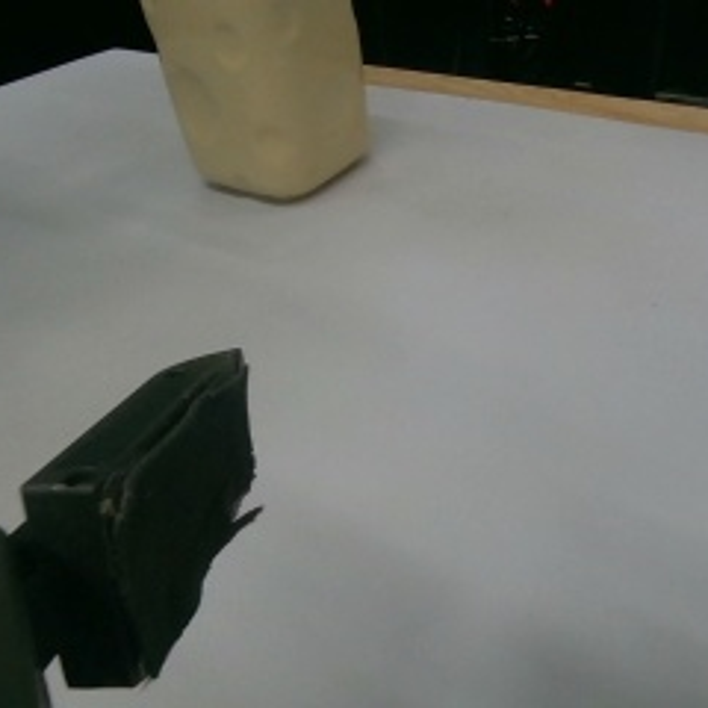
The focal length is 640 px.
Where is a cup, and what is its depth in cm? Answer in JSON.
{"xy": [261, 89], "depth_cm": 30.3}
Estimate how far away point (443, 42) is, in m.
1.523
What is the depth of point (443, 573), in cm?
17.5
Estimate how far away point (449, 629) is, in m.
0.163
